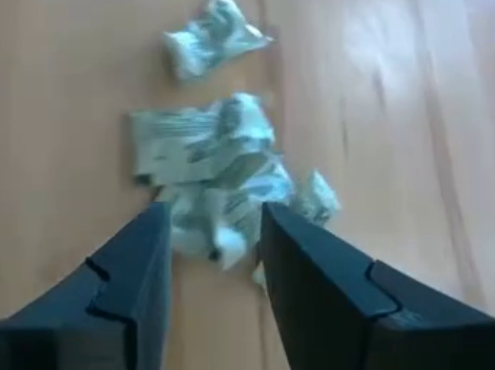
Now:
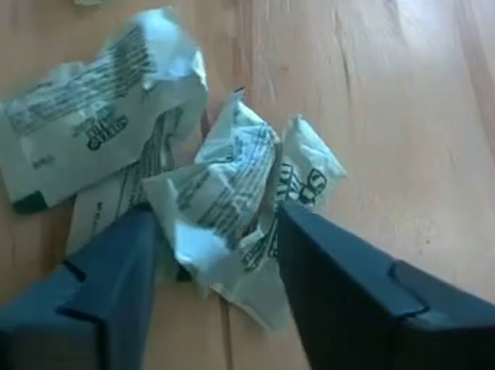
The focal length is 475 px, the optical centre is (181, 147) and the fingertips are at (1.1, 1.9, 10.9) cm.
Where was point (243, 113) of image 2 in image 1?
[276, 170]
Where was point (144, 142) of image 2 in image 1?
[224, 168]
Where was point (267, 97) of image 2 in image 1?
[293, 151]
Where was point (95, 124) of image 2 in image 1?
[197, 147]
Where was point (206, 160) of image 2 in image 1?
[247, 190]
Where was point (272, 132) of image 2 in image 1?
[294, 183]
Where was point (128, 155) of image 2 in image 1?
[208, 173]
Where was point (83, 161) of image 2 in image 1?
[183, 167]
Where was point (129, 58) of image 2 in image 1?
[228, 118]
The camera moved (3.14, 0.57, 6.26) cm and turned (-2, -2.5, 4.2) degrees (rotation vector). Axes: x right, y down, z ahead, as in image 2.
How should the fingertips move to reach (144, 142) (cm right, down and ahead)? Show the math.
In image 1: (224, 168)
Lens distortion: small
Without the rotation = (224, 168) rotated by (2, 2.5, -4.2) degrees = (246, 148)
Shift in x = 246 - 144 = 102 px
Pixels from centre = 246 - 181 = 65 px
Depth = (focal length * move right - pixels from centre * move ahead) / shift = (475 * 3.14 - 65 * 6.26) / 102 = (1491.5 - 406.9) / 102 = 1084.6 / 102 = 10.6 cm
Right of the camera = (x - centre x) * depth / focal length = (144 - 181) * 10.6 / 475 = -0.8 cm
Down from the camera = (y - centre y) * depth / focal length = (142 - 147) * 10.6 / 475 = -0.1 cm
Offset = (right, down, depth) - fingertips = (-0.8, -0.1, 10.6) - (1.1, 1.9, 10.9) = (-1.9, -2.0, -0.3) cm
If I closed now, would that point be between the fingertips? no
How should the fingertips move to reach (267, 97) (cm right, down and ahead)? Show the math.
In image 1: (293, 151)
Lens distortion: small
Without the rotation = (293, 151) rotated by (2, 2.5, -4.2) degrees = (315, 125)
Shift in x = 315 - 267 = 48 px
Pixels from centre = 315 - 181 = 134 px
Depth = (focal length * move right - pixels from centre * move ahead) / shift = (475 * 3.14 - 134 * 6.26) / 48 = (1491.5 - 838.84) / 48 = 652.66 / 48 = 13.6 cm
Right of the camera = (x - centre x) * depth / focal length = (267 - 181) * 13.6 / 475 = 2.5 cm
Down from the camera = (y - centre y) * depth / focal length = (97 - 147) * 13.6 / 475 = -1.4 cm
Offset = (right, down, depth) - fingertips = (2.5, -1.4, 13.6) - (1.1, 1.9, 10.9) = (1.4, -3.3, 2.7) cm
If I closed now, would that point be between the fingertips? no
